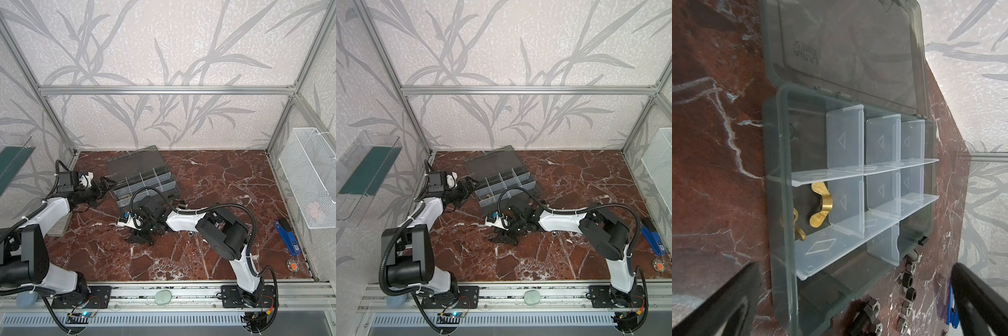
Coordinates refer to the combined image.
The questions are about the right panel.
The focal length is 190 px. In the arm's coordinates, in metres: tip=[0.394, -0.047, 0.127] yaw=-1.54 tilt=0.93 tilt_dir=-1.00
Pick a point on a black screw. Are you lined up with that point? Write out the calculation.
Black screw: at (860, 320)
Going straight down, the gripper lands at: (782, 237)
Offset right in the picture ≈ 0.133 m
Offset up in the picture ≈ -0.162 m
Picture right, in the arm's axes = (cos(yaw), sin(yaw)) = (cos(-1.54), sin(-1.54)) = (0.031, -1.000)
Picture up, in the arm's axes = (-sin(yaw), cos(yaw)) = (1.000, 0.031)
Move = offset right * picture right + offset up * picture up = 0.133 * (0.031, -1.000) + (-0.162) * (1.000, 0.031) = (-0.158, -0.138) m
New position = tip + move = (0.394, -0.047) + (-0.158, -0.138) = (0.236, -0.185) m
Distance to move = sqrt((-0.158)^2 + (-0.138)^2) = 0.210 m
Lined up (within 0.02 m)? 0.210 >= 0.02, so no
